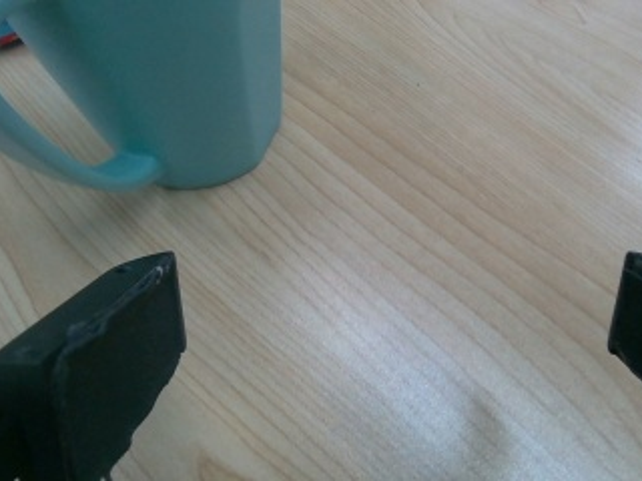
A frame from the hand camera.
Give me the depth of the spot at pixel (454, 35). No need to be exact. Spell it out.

nine inches

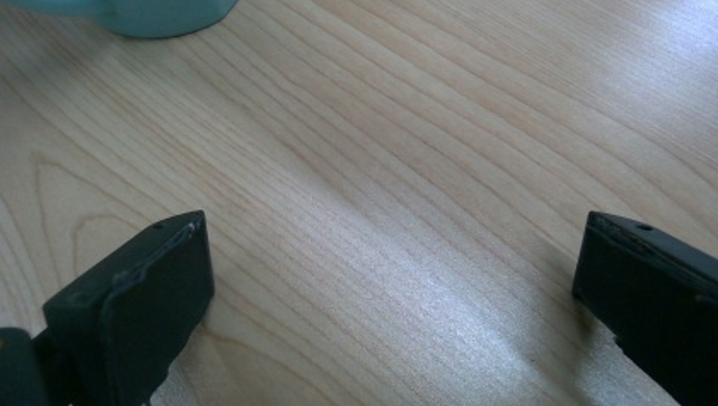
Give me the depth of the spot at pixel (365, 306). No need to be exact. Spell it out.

four inches

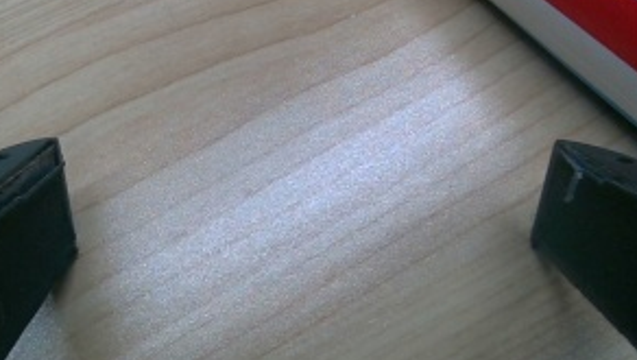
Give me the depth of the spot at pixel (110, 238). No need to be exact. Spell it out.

four inches

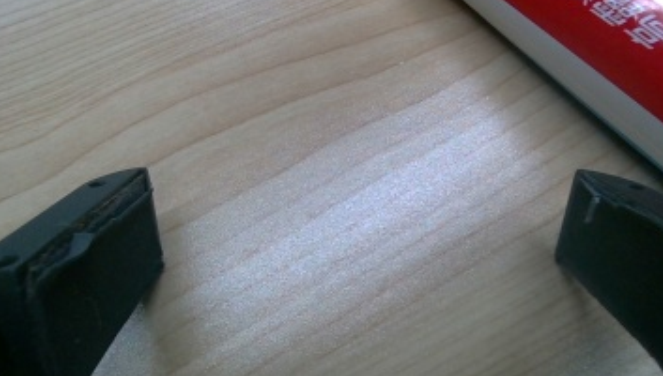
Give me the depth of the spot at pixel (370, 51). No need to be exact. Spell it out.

five inches

